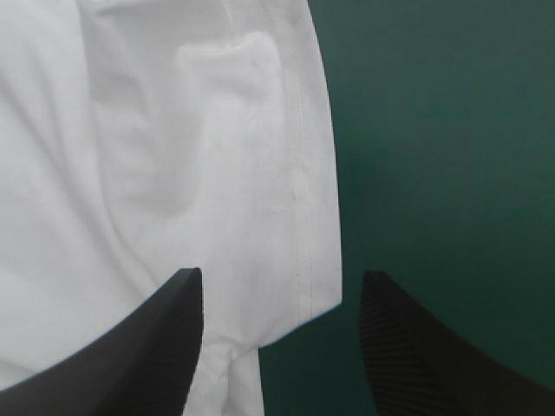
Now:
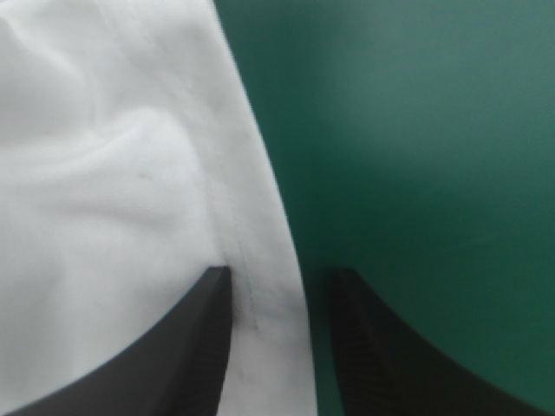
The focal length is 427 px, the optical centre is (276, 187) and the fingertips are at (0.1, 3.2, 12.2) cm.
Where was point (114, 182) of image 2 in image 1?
[238, 67]
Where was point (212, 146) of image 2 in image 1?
[289, 47]
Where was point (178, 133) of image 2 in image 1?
[271, 45]
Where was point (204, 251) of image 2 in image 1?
[278, 116]
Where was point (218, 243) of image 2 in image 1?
[286, 111]
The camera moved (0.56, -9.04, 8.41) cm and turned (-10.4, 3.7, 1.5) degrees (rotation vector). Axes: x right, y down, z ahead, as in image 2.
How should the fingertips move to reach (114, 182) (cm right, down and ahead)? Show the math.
Match in image 1: (238, 67)
Lens distortion: small
Without the rotation = (238, 67) rotated by (10.4, -3.7, -1.5) degrees = (202, -22)
Parallax in y = -22 - 182 = -204 px
Pixels from centre = -22 - 187 = -209 px
Depth = (focal length · move down - pixels from centre · move ahead) / parallax = (427 · (-9.04) - (-209) · 8.41) / (-204) = (-3860.08 - (-1757.69)) / (-204) = -2102.39 / (-204) = 10.3 cm
Right of the camera = (x - centre x) · depth / focal length = (114 - 276) · 10.3 / 427 = -3.9 cm
Down from the camera = (y - centre y) · depth / focal length = (182 - 187) · 10.3 / 427 = -0.1 cm
Offset = (right, down, depth) - fingertips = (-3.9, -0.1, 10.3) - (0.1, 3.2, 12.2) = (-4.0, -3.3, -1.9) cm
Between the fingers? no
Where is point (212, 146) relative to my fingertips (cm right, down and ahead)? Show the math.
Match in image 1: (289, 47)
Lens distortion: small
Without the rotation = (289, 47) rotated by (10.4, -3.7, -1.5) degrees = (256, -45)
Parallax in y = -45 - 146 = -191 px
Pixels from centre = -45 - 187 = -232 px
Depth = (focal length · move down - pixels from centre · move ahead) / parallax = (427 · (-9.04) - (-232) · 8.41) / (-191) = (-3860.08 - (-1951.12)) / (-191) = -1908.96 / (-191) = 10.0 cm
Right of the camera = (x - centre x) · depth / focal length = (212 - 276) · 10.0 / 427 = -1.5 cm
Down from the camera = (y - centre y) · depth / focal length = (146 - 187) · 10.0 / 427 = -1.0 cm
Offset = (right, down, depth) - fingertips = (-1.5, -1.0, 10.0) - (0.1, 3.2, 12.2) = (-1.6, -4.2, -2.2) cm
Between the fingers? no
